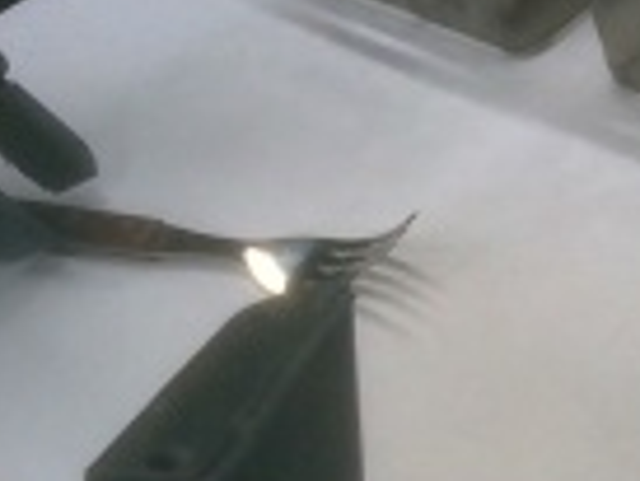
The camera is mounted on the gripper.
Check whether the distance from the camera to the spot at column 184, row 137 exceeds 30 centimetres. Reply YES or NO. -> YES.
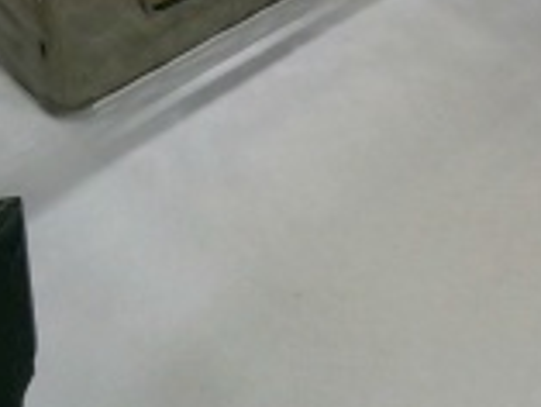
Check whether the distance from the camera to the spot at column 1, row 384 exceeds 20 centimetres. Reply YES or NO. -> NO.
